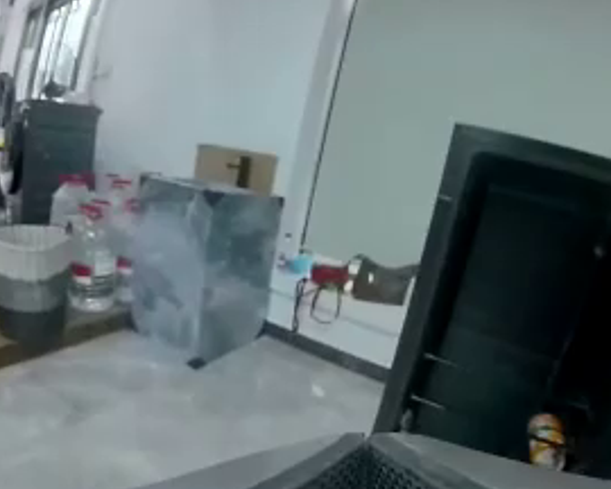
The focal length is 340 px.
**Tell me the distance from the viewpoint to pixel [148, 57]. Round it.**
Its depth is about 255 cm.

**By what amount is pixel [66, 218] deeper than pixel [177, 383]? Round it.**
Depth difference is 19 cm.

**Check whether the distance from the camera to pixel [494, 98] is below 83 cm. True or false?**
False.

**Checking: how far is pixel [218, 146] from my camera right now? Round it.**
That's 213 cm.

